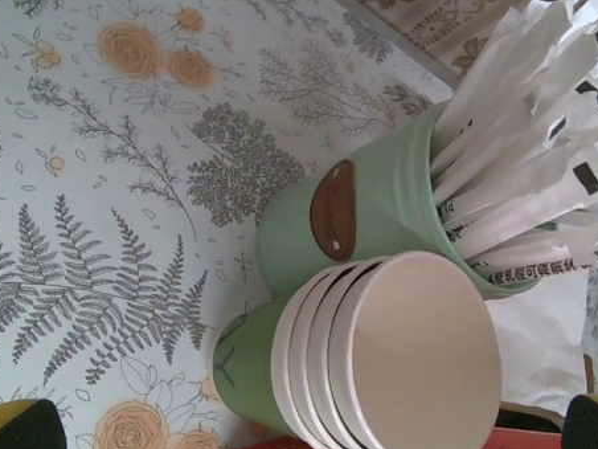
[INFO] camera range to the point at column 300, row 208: 12.4 inches
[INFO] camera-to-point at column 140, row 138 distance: 12.9 inches
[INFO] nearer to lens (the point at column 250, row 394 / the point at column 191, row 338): The point at column 250, row 394
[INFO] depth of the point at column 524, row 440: 9.7 inches
